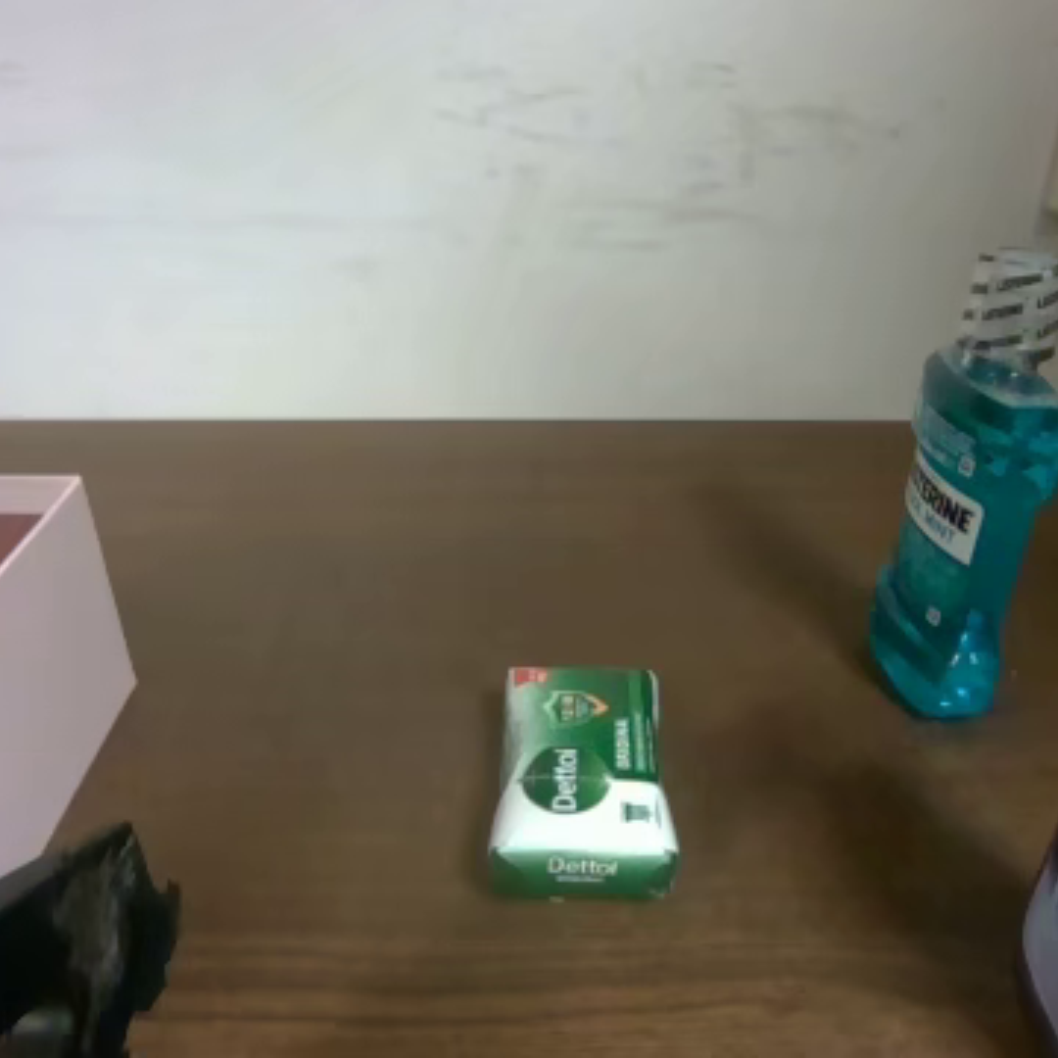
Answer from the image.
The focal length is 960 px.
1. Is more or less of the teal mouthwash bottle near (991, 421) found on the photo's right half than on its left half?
more
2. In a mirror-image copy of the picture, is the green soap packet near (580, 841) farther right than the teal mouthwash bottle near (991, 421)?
yes
